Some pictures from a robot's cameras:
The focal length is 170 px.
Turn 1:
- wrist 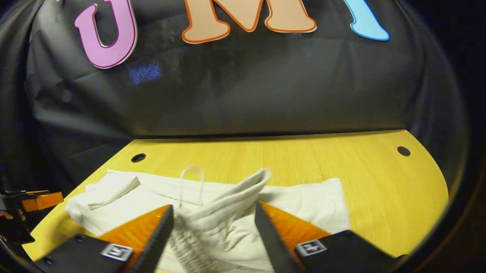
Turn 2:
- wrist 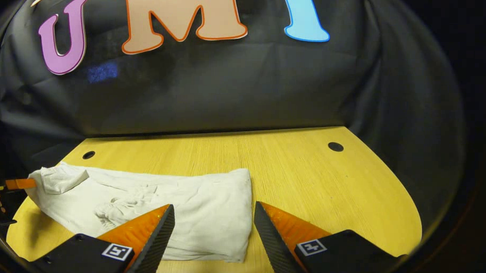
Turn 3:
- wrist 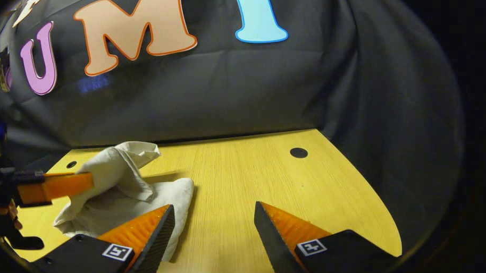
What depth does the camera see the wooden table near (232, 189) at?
37.0 centimeters.

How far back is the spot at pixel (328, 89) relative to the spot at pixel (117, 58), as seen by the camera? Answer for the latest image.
19.6 centimeters.

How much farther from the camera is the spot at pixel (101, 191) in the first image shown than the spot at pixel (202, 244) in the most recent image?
3.7 centimeters.

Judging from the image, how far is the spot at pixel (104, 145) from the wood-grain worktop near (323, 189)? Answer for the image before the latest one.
68.9 centimeters.

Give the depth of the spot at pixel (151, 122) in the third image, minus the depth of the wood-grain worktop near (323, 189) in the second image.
12.5 centimeters.

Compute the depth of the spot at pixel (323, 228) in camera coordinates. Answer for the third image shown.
25.7 centimeters.

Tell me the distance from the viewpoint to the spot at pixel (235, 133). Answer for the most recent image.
55.3 centimeters.

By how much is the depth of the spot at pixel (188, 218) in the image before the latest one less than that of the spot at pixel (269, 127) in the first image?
23.5 centimeters.

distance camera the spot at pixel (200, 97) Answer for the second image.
45.5 centimeters.

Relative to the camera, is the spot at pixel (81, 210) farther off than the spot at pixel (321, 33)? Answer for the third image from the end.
No.

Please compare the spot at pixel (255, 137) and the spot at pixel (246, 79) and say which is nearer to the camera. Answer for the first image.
The spot at pixel (246, 79).

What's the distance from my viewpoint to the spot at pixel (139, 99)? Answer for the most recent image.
42.4 centimeters.

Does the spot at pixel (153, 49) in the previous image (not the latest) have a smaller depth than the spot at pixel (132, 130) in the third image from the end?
Yes.

